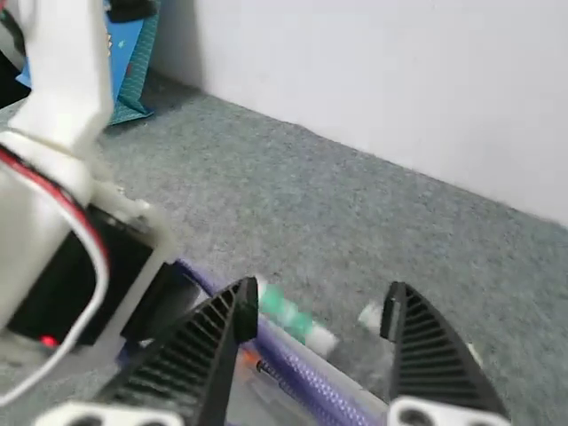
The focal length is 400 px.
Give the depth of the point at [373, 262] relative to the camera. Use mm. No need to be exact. 381 mm
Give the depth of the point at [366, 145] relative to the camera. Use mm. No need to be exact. 497 mm
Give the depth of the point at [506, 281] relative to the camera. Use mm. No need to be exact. 367 mm
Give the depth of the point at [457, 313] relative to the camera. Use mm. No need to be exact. 344 mm
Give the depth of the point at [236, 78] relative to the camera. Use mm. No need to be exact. 552 mm
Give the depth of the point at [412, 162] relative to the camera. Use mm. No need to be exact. 476 mm
